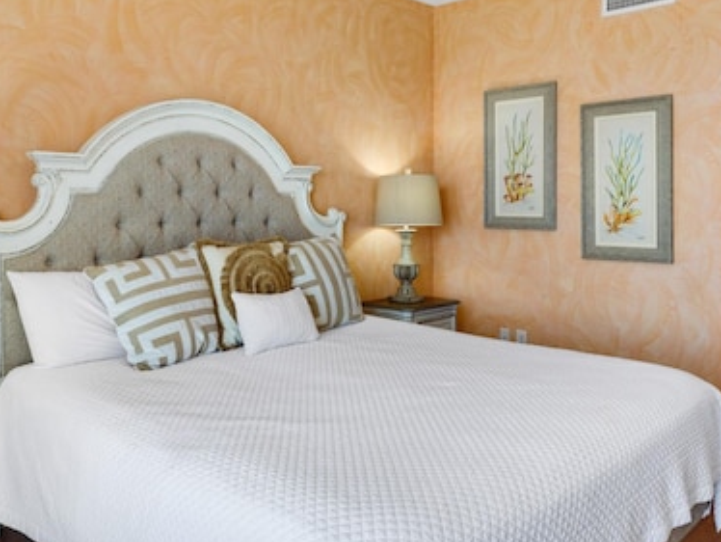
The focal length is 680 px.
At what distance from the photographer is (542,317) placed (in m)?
4.11

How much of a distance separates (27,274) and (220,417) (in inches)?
44.4

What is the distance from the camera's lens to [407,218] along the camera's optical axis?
3.91 meters

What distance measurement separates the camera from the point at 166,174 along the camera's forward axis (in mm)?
2980

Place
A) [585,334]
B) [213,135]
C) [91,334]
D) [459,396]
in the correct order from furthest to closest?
[585,334], [213,135], [91,334], [459,396]

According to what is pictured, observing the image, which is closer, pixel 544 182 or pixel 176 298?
pixel 176 298

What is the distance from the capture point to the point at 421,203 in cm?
394

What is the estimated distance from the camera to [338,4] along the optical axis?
12.6 feet

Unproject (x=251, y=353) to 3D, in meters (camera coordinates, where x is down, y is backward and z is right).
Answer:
(0.31, -2.62, -0.42)

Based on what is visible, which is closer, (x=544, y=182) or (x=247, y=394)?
(x=247, y=394)

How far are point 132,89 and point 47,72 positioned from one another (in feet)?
1.24

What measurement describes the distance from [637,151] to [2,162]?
3.08 m

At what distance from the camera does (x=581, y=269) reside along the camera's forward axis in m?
3.94

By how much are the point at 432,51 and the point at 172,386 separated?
124 inches

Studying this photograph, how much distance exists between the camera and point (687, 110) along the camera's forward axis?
11.3 ft

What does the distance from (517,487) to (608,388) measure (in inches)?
32.3

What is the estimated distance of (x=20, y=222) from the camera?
2.54 meters

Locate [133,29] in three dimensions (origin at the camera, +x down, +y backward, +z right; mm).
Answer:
(-1081, -2918, -1017)

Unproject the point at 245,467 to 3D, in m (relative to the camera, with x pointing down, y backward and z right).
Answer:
(0.43, -1.52, -0.25)

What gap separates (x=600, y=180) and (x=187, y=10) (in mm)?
2386

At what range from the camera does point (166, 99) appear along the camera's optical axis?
3074 millimetres

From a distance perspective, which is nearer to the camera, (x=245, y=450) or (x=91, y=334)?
(x=245, y=450)

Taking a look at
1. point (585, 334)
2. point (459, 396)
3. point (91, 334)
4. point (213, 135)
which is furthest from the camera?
point (585, 334)
